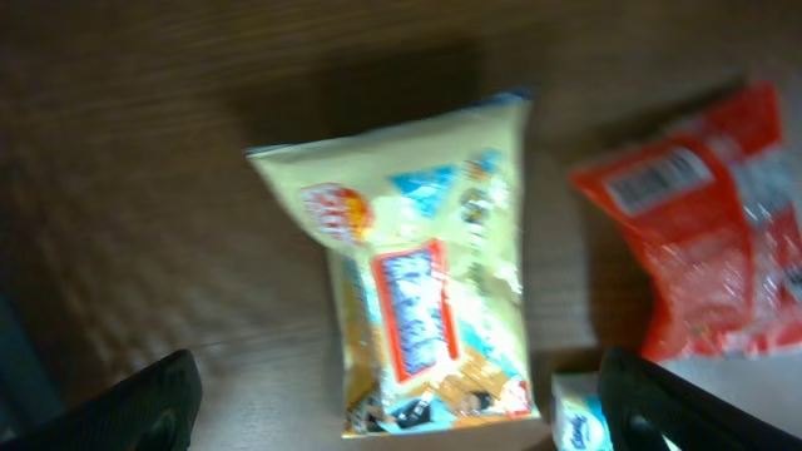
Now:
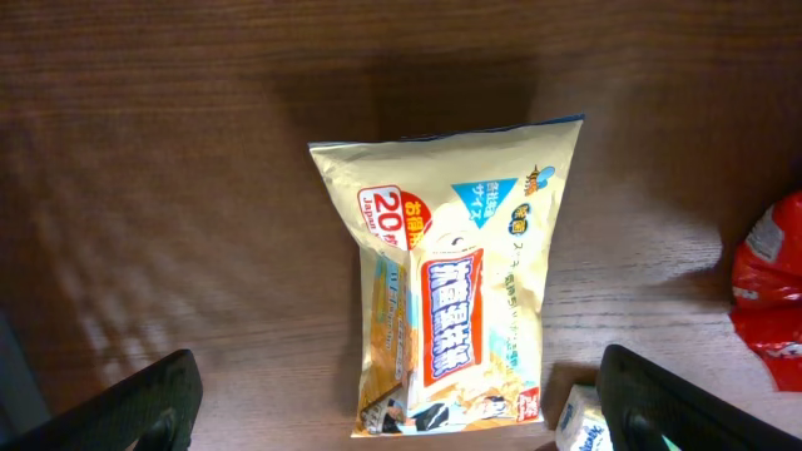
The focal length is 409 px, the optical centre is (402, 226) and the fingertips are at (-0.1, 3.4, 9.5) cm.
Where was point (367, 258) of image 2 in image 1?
[333, 258]
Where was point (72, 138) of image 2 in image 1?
[60, 170]
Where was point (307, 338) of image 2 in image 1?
[294, 342]
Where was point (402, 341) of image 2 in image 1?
[370, 338]
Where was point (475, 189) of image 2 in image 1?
[414, 179]
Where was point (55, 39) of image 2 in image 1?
[36, 81]
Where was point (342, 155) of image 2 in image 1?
[281, 158]
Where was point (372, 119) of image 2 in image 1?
[324, 121]
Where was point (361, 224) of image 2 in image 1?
[307, 224]
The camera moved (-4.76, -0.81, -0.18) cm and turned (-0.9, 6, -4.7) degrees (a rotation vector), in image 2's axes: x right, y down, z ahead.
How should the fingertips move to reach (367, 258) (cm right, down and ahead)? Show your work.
Match in image 1: (333, 258)
Lens distortion: small
With the camera's turn undone = (333, 258) rotated by (0.9, -6, 4.7) degrees = (286, 245)
Shift in x = 286 - 367 = -81 px
Pixels from centre = 286 - 402 = -116 px
Depth = (focal length * move right - pixels from centre * move ahead) / shift = (409 * (-4.76) - (-116) * (-0.18)) / (-81) = (-1946.84 - 20.88) / (-81) = -1967.72 / (-81) = 24.3 cm
Right of the camera = (x - centre x) * depth / focal length = (367 - 402) * 24.3 / 409 = -2.1 cm
Down from the camera = (y - centre y) * depth / focal length = (258 - 226) * 24.3 / 409 = 1.9 cm
From the fingertips = (right, down, depth) - fingertips = (-2.1, 1.9, 24.3) - (-0.1, 3.4, 9.5) = (-2.0, -1.5, 14.8) cm
Between the fingers? no
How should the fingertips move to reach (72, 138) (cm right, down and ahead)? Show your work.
Match in image 1: (60, 170)
Lens distortion: small
With the camera's turn undone = (60, 170) rotated by (0.9, -6, 4.7) degrees = (-14, 125)
Shift in x = -14 - 72 = -86 px
Pixels from centre = -14 - 402 = -416 px
Depth = (focal length * move right - pixels from centre * move ahead) / shift = (409 * (-4.76) - (-416) * (-0.18)) / (-86) = (-1946.84 - 74.88) / (-86) = -2021.72 / (-86) = 23.5 cm
Right of the camera ≈ -19.3 cm
Down from the camera ≈ -5.1 cm
From the fingertips = (right, down, depth) - fingertips = (-19.3, -5.1, 23.5) - (-0.1, 3.4, 9.5) = (-19.2, -8.5, 14.0) cm
Between the fingers? no
